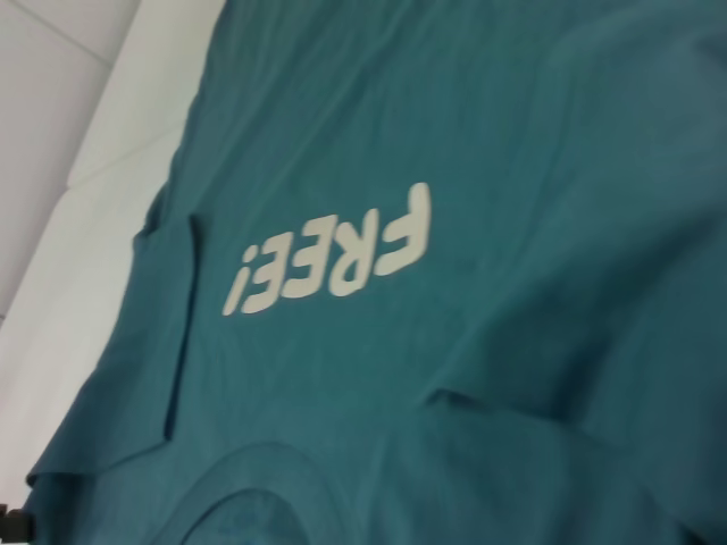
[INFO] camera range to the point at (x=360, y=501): 11.7 in.
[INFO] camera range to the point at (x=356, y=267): 14.7 in.
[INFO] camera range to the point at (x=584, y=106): 11.6 in.
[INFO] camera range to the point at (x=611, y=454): 8.8 in.
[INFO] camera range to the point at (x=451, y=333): 11.9 in.
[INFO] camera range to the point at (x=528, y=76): 13.2 in.
